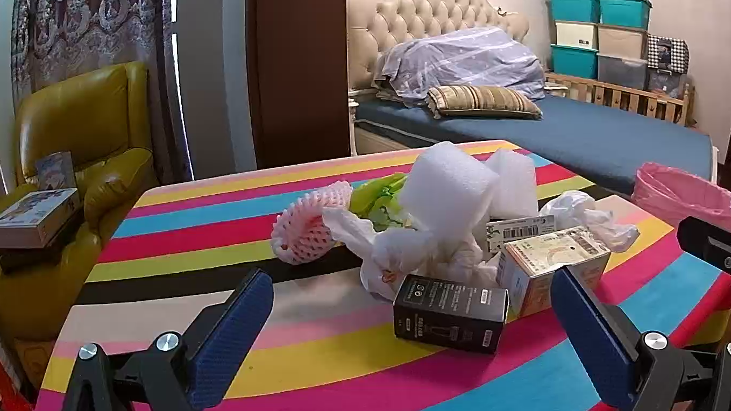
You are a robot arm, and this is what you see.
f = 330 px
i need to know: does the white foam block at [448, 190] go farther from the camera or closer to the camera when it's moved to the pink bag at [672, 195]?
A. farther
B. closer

A

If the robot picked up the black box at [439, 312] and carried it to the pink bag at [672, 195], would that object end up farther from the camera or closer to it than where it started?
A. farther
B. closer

A

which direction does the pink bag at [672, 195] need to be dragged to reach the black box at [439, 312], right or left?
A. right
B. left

B

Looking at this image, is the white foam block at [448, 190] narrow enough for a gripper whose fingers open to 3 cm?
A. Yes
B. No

B

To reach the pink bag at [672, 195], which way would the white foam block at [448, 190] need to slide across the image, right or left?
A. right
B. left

A

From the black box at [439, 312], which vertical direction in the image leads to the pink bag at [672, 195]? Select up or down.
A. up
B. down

A

